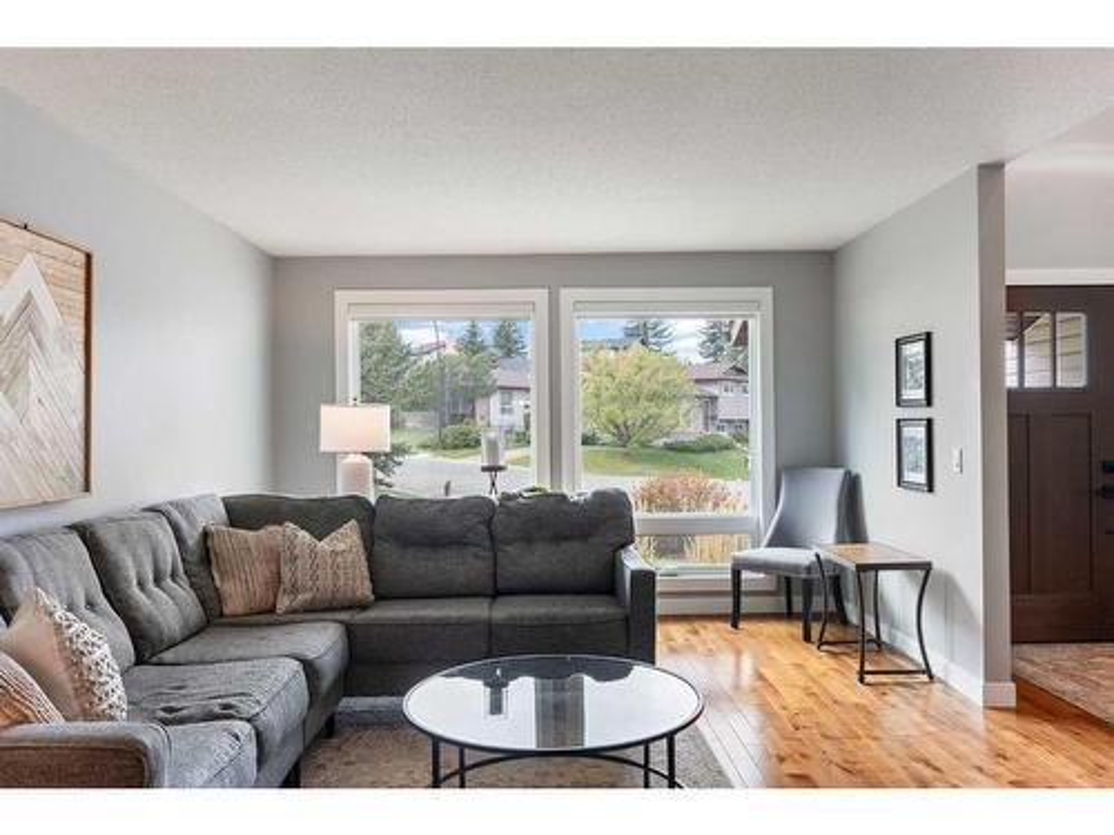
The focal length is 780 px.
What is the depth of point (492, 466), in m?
4.551
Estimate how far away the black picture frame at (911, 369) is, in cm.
398.0
